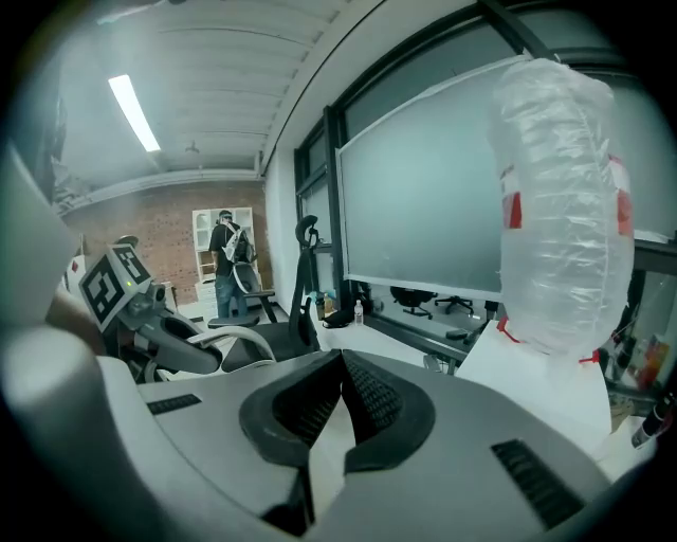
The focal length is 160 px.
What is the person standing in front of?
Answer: A white cabinet with shelves
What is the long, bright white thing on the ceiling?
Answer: A ceiling light
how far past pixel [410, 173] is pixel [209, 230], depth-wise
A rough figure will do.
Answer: 4ft
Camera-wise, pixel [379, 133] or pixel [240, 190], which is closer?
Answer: pixel [379, 133]
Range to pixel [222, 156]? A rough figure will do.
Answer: 7ft
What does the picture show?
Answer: A fisheye view of an office with gripper jaws in the foreground, a puffy clear plastic-wrapped object on the right, office chairs, large windows and a person standing by a brick wall.
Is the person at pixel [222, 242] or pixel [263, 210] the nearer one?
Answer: the person at pixel [222, 242]
